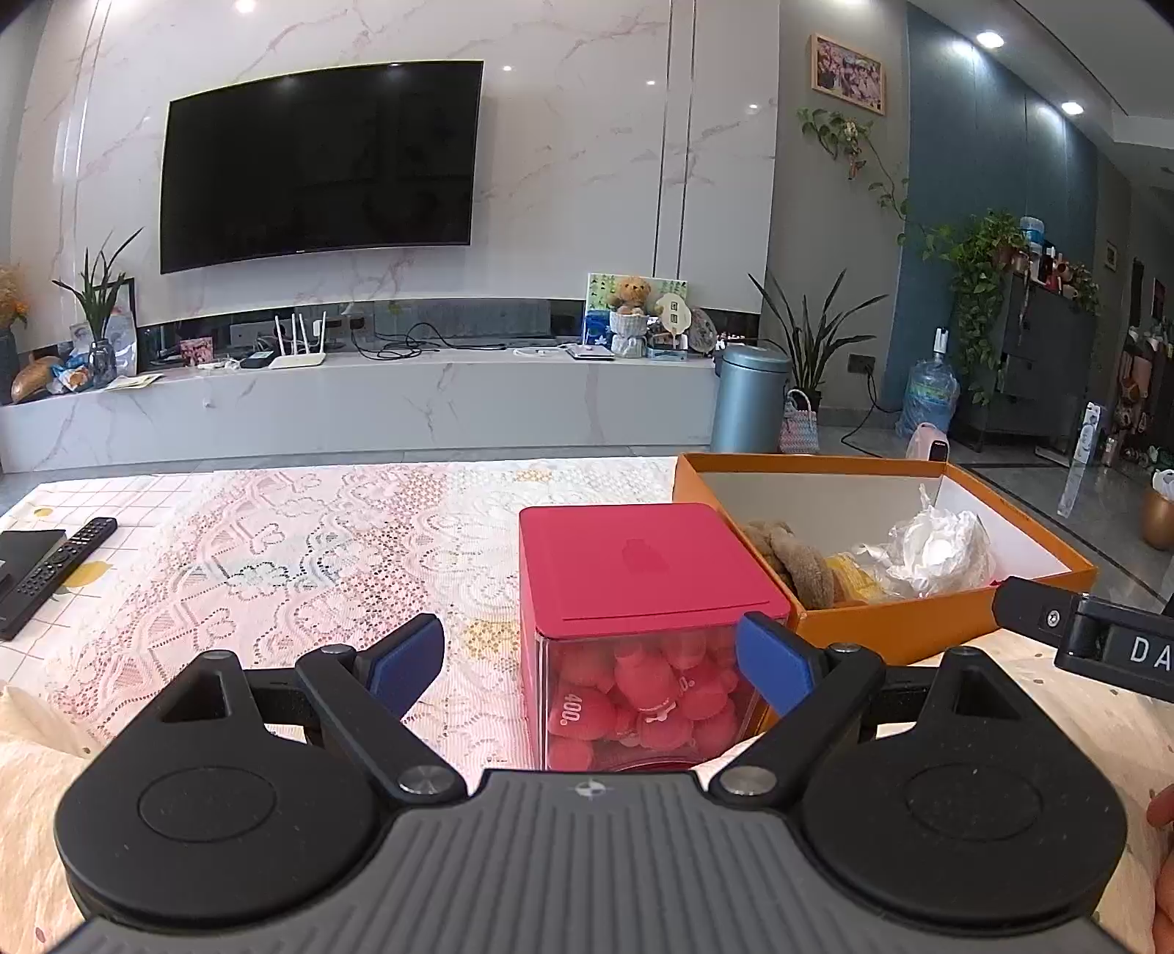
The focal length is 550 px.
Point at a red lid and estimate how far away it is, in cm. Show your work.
Pixel: (633, 568)
Edge pixels: (527, 574), (755, 560)
Size in the image = sqrt((755 - 527)**2 + (574 - 560)**2) = 228 px
Real size ~ 11.2 cm
Distance from the camera = focal length * real size / size in the image = 550 * 11.2 / 228 = 27.0 cm
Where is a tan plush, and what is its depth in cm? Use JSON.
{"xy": [629, 299], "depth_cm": 181.7}
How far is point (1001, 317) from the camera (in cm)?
188.8
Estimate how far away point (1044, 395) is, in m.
2.084
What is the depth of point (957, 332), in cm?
209.4
